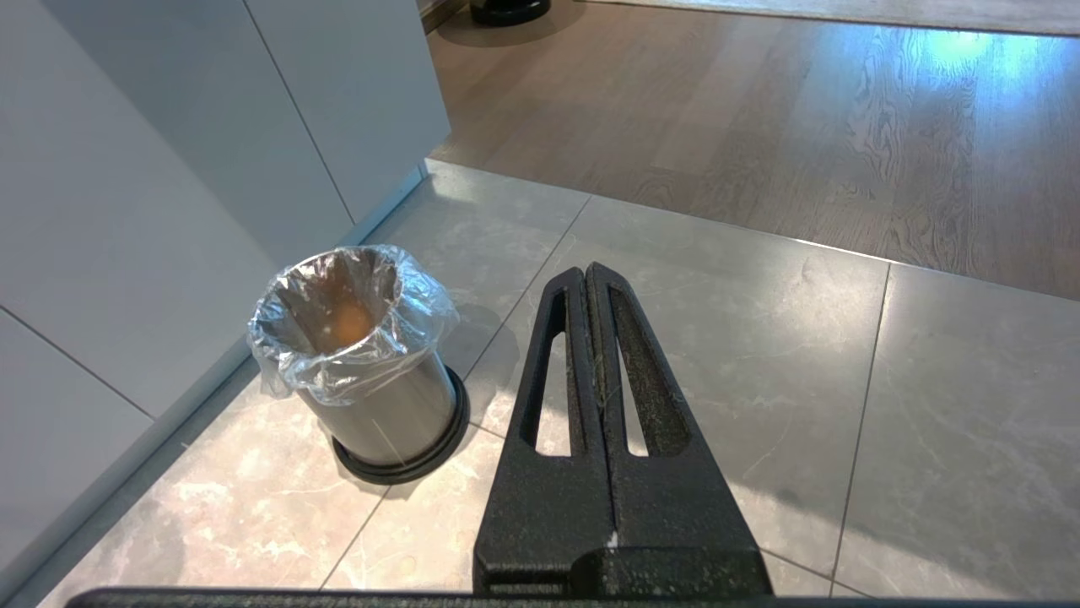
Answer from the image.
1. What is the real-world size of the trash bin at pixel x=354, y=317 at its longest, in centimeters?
~35.9 centimeters
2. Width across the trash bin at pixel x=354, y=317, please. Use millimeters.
~227 millimeters
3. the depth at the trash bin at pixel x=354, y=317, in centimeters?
~77.5 centimeters
